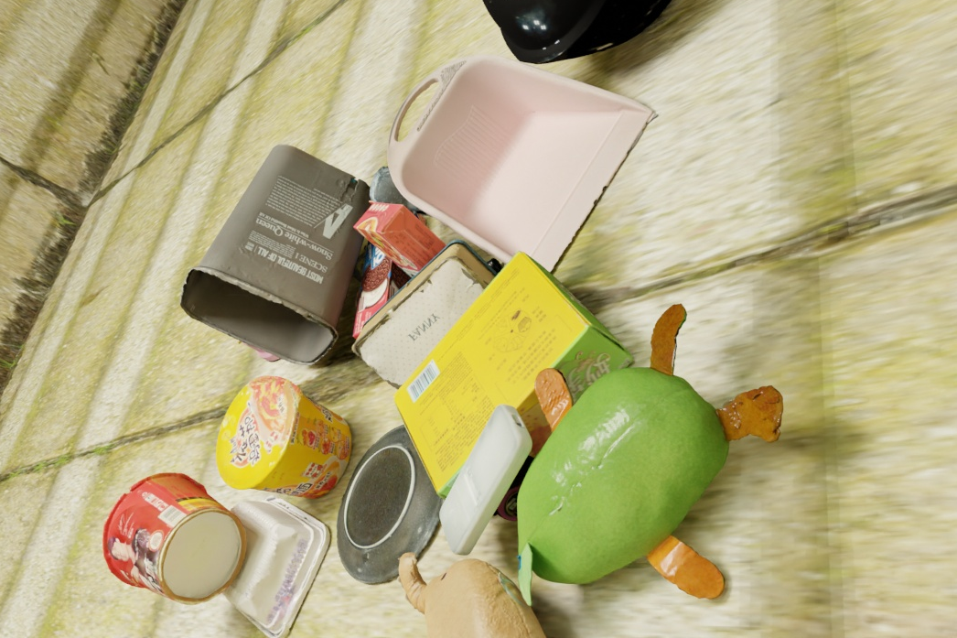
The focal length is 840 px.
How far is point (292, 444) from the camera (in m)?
0.944
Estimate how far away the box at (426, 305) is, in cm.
92.6
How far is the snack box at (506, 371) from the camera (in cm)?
81.0
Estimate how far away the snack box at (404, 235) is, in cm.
99.7
